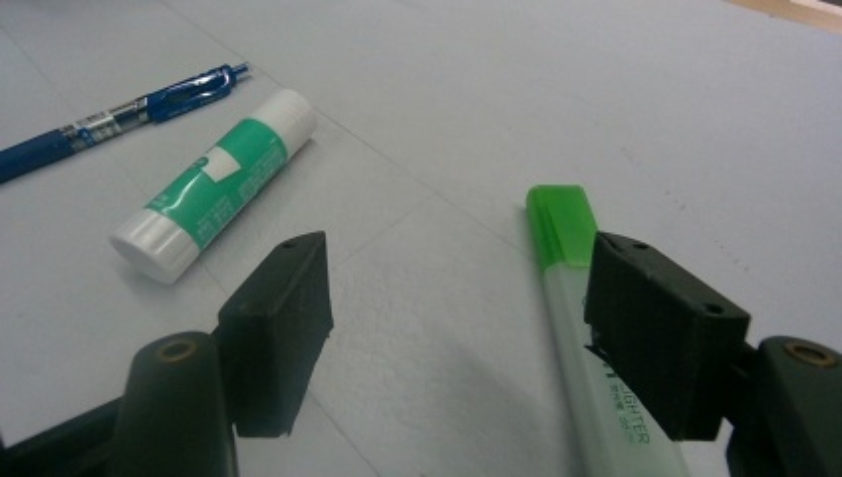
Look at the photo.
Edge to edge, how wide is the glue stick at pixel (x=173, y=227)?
23 millimeters
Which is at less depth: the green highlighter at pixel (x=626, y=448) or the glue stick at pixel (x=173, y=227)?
the green highlighter
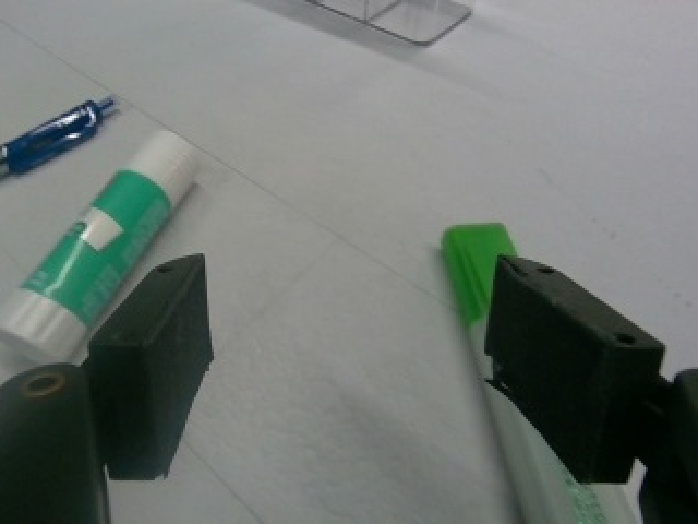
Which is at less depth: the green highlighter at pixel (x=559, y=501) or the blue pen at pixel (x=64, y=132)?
the green highlighter
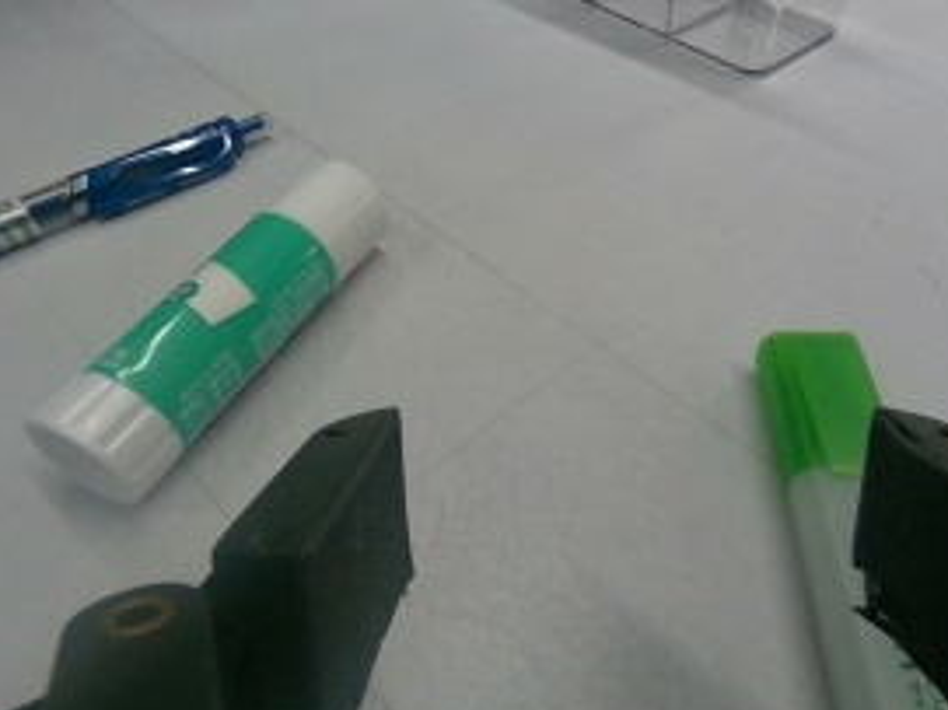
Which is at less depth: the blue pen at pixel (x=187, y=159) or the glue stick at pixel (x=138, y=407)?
the glue stick
